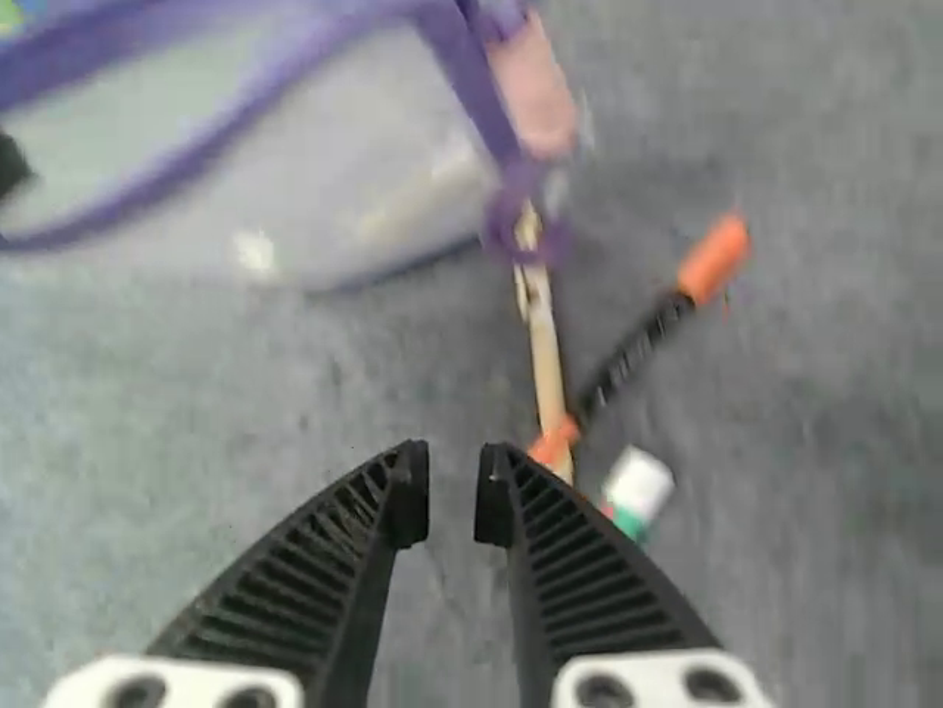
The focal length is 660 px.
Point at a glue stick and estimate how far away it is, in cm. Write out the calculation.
Location: (640, 483)
Edge pixels: (608, 477), (660, 508)
Span in pixels = √((660 - 608)² + (508 - 477)²) = 61 px
Physical span ≈ 2.3 cm
Distance = focal length · physical span / span in pixels = 660 · 2.3 / 61 = 24.9 cm
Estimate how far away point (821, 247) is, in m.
0.287
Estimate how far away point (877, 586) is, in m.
0.235
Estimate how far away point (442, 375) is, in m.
0.315
